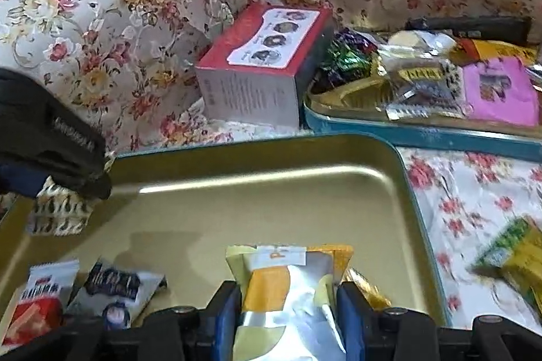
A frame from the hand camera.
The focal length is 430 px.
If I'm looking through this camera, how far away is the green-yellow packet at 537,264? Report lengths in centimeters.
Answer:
about 22.1 cm
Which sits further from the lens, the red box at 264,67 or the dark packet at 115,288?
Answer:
the red box
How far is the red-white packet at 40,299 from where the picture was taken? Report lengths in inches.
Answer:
about 9.8 in
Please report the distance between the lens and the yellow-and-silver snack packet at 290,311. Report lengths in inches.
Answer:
about 5.0 in
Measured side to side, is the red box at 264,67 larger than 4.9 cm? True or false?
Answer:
true
